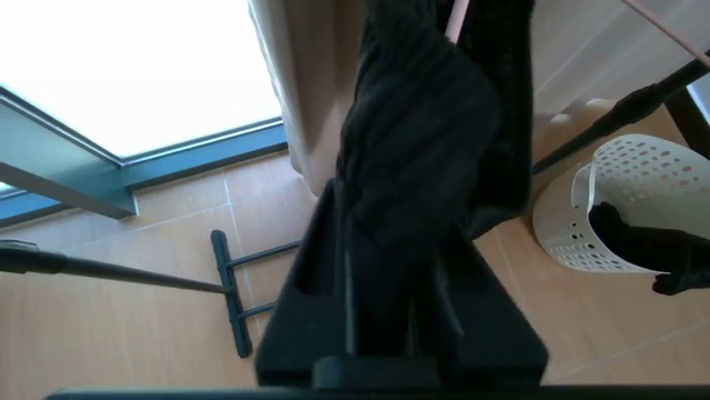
(1) whether point (260, 73) is farther from the viewer than point (572, 337)
Solution: nope
(2) whether point (39, 61) is farther from the viewer than point (199, 378)
Solution: nope
(3) Tell me if point (48, 357) is beyond 300 cm from the camera.
Solution: nope
(4) From the camera's point of view, is point (234, 320) more than 200 cm away?
Solution: nope
